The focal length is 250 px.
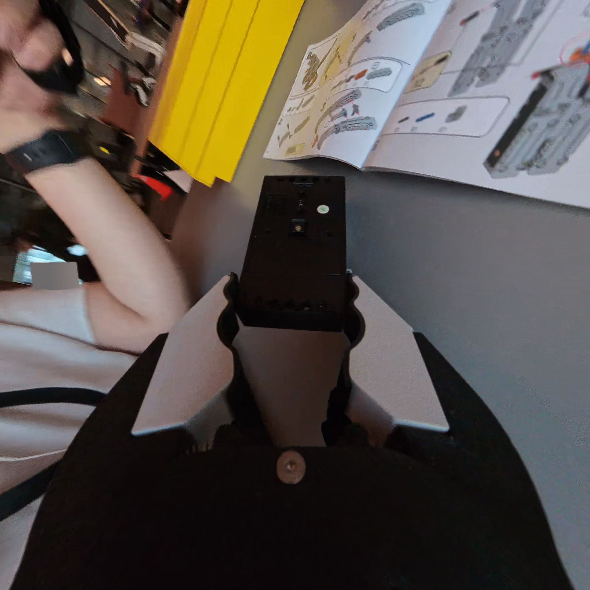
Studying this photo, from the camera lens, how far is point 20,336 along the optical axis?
0.801ft

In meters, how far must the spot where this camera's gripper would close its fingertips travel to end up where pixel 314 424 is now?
0.100

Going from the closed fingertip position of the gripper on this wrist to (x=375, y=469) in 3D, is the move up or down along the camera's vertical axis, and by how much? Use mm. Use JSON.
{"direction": "down", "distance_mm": 48}

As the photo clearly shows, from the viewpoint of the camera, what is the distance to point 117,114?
2.098 metres

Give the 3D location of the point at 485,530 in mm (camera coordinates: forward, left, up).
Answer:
(42, -33, -40)

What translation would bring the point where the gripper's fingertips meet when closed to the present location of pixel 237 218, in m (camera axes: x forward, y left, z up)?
(0.179, 0.075, 0.090)

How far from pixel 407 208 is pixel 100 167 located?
11.80 inches

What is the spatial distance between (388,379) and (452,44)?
0.619 feet

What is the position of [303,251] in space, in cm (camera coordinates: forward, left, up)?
(13.2, -0.4, 2.3)

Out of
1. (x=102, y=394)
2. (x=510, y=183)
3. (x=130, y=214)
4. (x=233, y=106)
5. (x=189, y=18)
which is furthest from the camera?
(x=189, y=18)

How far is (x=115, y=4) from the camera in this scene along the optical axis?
4305mm

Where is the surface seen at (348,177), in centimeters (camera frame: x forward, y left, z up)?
(18.9, -4.0, 8.9)

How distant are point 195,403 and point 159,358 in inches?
0.93

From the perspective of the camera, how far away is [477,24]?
0.130 m

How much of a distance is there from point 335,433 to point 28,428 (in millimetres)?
252

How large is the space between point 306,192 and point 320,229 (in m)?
0.031

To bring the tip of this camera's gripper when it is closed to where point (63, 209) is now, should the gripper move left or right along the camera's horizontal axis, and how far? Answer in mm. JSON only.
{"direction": "left", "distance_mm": 229}

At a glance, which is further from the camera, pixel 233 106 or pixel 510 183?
pixel 233 106

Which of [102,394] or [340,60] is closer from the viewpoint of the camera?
[340,60]

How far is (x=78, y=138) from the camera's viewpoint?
0.772 feet

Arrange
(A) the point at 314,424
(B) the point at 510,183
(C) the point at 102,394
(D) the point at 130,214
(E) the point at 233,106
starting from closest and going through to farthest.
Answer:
(B) the point at 510,183, (A) the point at 314,424, (C) the point at 102,394, (D) the point at 130,214, (E) the point at 233,106

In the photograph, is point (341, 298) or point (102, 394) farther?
point (102, 394)

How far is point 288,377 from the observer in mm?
191

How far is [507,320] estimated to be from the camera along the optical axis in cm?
10.0

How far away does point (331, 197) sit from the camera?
0.489 ft

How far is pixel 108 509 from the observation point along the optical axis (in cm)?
4.7

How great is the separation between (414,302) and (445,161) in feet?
0.245
